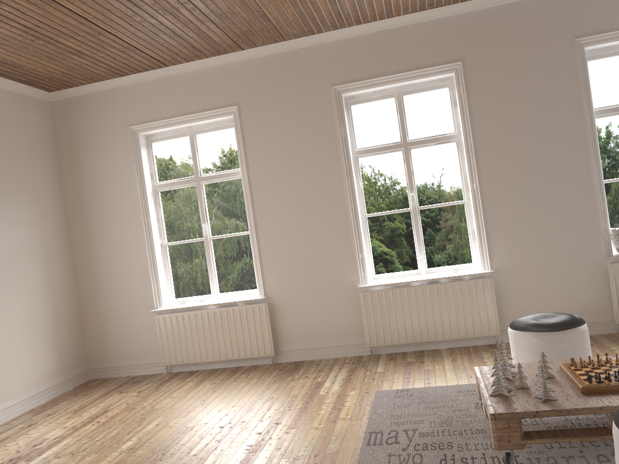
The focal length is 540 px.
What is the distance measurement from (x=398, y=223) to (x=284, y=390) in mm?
1964

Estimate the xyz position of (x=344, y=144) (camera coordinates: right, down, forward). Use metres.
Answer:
(0.33, -0.84, 5.14)

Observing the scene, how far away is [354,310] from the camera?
17.0 feet

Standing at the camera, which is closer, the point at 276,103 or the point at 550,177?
the point at 550,177

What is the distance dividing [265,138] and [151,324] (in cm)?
228

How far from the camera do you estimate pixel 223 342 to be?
5368 millimetres

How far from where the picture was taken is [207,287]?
18.7ft

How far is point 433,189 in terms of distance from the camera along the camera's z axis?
518cm

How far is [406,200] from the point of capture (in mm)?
5234

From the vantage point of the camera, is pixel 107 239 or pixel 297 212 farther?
pixel 107 239

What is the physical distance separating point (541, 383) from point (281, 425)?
1.74 meters

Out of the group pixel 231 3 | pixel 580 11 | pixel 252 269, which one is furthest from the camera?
pixel 252 269

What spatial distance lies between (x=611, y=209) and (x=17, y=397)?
5.60 meters

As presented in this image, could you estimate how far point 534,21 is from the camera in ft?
15.6

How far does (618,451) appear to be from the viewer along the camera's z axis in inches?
78.3

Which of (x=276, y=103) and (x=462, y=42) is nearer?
(x=462, y=42)

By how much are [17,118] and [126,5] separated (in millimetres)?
2099

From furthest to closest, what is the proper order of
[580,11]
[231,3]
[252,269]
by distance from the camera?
[252,269]
[580,11]
[231,3]

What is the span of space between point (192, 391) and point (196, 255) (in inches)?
59.7

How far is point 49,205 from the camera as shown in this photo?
18.2ft

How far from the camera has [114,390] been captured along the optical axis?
203 inches

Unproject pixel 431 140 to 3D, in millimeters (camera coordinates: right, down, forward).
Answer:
(1166, -877, 5133)

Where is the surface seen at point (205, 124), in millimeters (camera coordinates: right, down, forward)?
(-1084, -1122, 5607)
